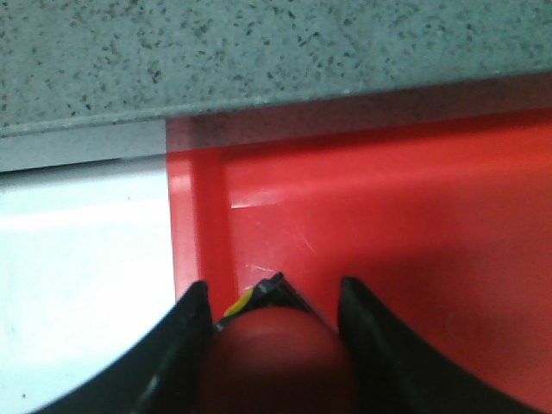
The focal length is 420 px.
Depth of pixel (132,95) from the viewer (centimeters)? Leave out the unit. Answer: 14.9
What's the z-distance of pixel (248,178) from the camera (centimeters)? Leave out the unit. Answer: 23.5
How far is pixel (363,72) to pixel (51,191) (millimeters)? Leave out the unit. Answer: 190
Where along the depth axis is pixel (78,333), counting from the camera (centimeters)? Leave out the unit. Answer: 22.7
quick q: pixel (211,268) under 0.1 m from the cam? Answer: No.
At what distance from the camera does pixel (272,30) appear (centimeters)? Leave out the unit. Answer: 14.9
